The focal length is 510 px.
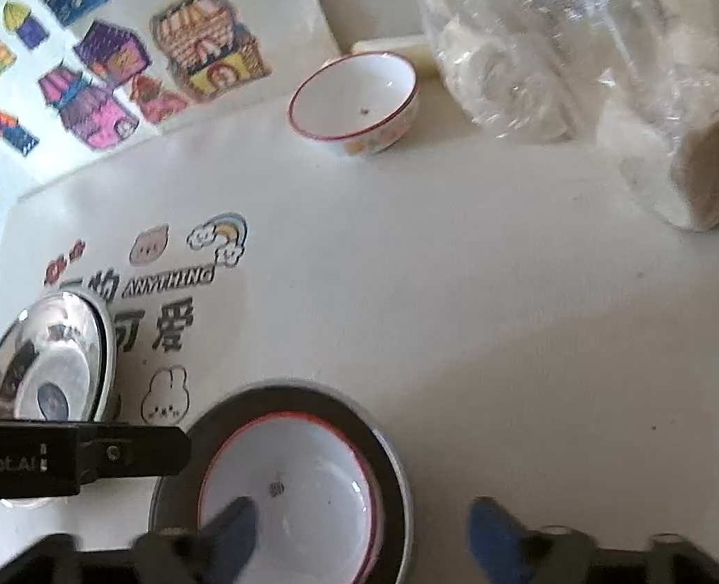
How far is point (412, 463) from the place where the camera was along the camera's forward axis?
0.241 meters

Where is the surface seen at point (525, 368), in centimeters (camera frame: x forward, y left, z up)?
(24.5, -8.3, -3.7)

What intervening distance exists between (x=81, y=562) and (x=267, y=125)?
1.274ft

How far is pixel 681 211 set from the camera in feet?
0.750

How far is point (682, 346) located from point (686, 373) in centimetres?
1.5

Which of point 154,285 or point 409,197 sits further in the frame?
point 154,285

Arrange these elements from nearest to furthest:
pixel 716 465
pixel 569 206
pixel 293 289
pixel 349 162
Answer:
1. pixel 716 465
2. pixel 569 206
3. pixel 293 289
4. pixel 349 162

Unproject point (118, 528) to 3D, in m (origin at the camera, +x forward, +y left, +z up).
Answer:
(0.279, 0.158, -0.147)

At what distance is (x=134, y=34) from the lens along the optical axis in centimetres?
36.3

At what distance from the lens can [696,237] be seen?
0.244m

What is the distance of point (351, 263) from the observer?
1.025 feet

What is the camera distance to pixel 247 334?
0.314 meters

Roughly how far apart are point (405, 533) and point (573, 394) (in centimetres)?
11.3

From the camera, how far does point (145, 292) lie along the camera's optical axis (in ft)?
1.206

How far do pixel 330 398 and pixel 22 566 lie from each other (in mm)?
139

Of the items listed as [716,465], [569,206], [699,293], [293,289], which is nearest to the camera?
[716,465]

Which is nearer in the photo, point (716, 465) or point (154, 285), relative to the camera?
point (716, 465)

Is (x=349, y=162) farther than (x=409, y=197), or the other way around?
(x=349, y=162)

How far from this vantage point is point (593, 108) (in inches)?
9.97

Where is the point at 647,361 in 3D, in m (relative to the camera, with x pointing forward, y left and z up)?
(0.224, -0.143, -0.030)

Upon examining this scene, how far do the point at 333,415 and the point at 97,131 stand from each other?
1.420ft

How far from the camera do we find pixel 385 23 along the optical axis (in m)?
0.363

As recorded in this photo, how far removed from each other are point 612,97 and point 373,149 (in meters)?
0.161
